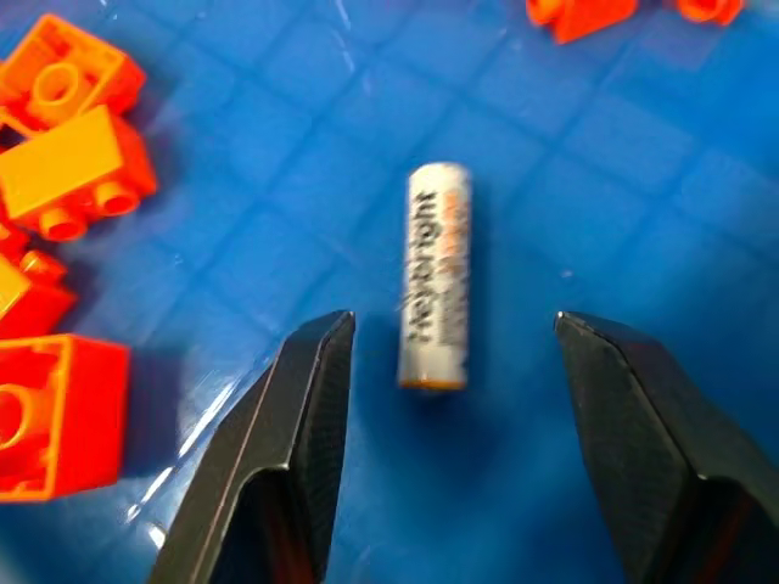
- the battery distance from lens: 10.7 centimeters
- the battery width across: 1.5 centimeters
